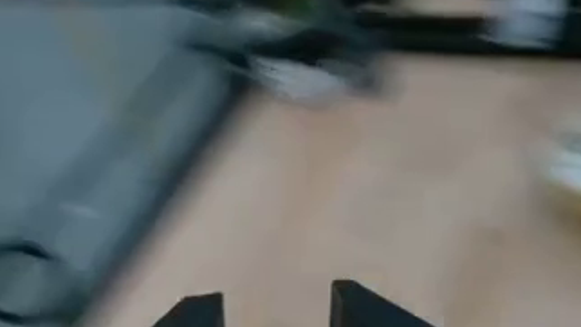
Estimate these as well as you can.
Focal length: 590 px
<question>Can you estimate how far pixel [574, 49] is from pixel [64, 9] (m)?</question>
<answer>3.186</answer>
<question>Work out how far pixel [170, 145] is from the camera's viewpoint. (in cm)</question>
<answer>220.9</answer>
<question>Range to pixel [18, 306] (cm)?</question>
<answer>169.2</answer>
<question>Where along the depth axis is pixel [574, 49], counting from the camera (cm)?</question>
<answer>75.9</answer>
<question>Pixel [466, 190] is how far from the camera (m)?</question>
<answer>0.629</answer>
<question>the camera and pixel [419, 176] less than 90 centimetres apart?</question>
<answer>yes</answer>
